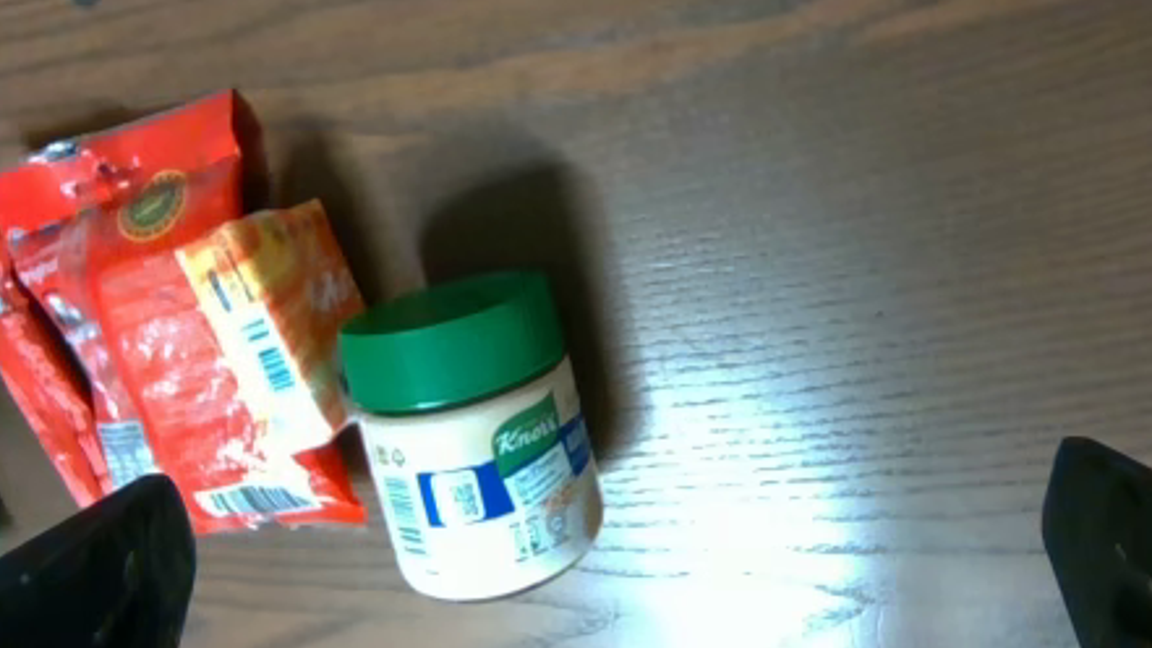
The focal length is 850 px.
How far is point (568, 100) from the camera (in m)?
0.272
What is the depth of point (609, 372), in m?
0.287
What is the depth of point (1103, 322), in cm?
24.2
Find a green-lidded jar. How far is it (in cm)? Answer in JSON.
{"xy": [455, 359], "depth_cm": 23.2}
